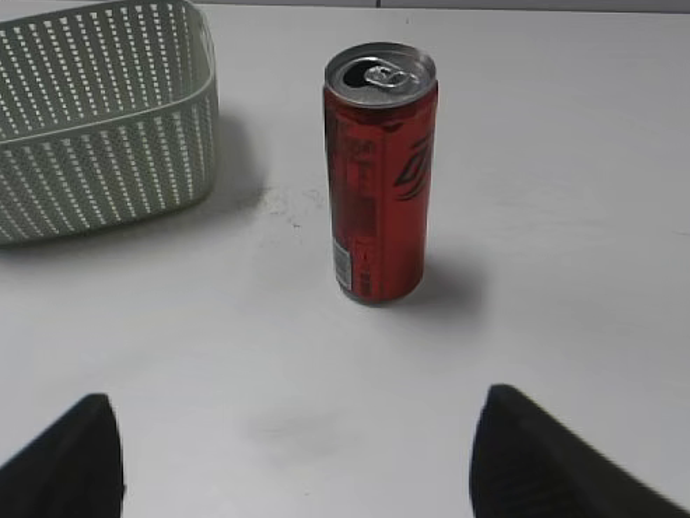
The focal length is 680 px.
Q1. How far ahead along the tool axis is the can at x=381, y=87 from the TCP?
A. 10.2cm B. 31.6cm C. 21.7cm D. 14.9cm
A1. C. 21.7cm

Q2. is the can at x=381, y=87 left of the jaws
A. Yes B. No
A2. B. No

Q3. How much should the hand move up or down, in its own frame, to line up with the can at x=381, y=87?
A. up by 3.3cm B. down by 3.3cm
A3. A. up by 3.3cm

